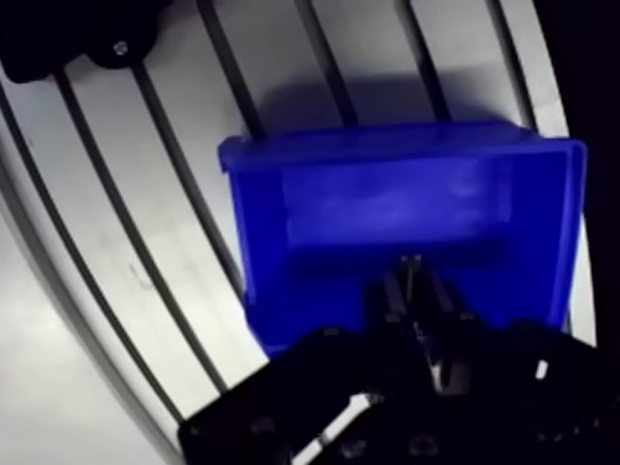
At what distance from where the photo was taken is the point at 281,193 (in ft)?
0.89

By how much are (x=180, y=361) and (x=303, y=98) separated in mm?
200

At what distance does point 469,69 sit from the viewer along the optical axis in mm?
242

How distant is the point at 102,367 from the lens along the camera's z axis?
12.58 inches

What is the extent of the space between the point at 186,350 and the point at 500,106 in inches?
10.17

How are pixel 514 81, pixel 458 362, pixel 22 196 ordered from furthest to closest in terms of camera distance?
1. pixel 22 196
2. pixel 514 81
3. pixel 458 362

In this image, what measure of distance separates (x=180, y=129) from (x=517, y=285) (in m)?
0.21

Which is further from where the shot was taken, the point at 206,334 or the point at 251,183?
the point at 206,334

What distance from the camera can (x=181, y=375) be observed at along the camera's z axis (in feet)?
1.07

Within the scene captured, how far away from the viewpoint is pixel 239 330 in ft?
1.01

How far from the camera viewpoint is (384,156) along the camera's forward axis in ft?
0.65

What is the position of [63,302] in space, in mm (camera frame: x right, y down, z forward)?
(-175, 49, 302)

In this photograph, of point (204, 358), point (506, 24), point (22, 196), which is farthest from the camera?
point (204, 358)

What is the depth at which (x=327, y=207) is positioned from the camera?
274 mm

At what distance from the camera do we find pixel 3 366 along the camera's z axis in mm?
323

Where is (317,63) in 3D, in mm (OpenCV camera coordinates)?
(4, -91, 246)

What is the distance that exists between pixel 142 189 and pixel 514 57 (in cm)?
23.6

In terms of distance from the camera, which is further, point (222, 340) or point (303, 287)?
point (222, 340)

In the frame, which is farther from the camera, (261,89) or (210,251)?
(210,251)

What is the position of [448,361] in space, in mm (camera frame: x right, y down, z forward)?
(41, 39, 134)

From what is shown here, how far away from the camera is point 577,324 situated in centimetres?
29.9

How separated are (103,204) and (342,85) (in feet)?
0.54

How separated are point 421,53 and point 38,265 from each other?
0.920ft
